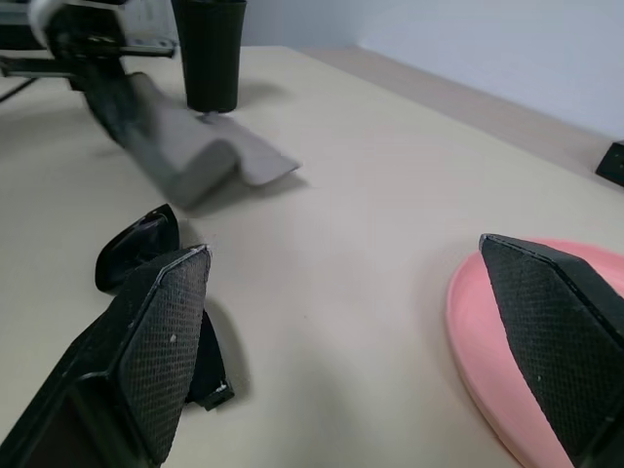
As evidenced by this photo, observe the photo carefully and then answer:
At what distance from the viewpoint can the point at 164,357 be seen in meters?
0.070

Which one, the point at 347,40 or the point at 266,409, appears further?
the point at 347,40

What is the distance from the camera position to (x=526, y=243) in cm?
8.6

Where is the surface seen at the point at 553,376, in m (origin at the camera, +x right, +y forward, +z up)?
(0.046, 0.071, -0.027)

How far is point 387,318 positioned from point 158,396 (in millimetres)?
180

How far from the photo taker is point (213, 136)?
0.274 metres

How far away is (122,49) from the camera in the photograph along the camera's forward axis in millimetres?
295

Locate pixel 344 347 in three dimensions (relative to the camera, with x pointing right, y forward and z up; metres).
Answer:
(0.020, 0.209, -0.062)

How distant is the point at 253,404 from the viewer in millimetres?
178

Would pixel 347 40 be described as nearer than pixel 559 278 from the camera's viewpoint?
No

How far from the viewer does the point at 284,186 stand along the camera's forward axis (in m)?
0.337

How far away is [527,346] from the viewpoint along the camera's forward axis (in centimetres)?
8.0

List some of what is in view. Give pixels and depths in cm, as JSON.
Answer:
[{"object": "sunglasses", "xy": [141, 249], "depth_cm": 22.7}]

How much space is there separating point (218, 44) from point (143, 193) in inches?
8.25

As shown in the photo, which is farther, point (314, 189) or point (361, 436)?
point (314, 189)

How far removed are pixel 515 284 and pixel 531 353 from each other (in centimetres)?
1.5

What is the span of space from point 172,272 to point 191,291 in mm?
11

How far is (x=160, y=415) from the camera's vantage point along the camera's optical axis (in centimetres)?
6.8
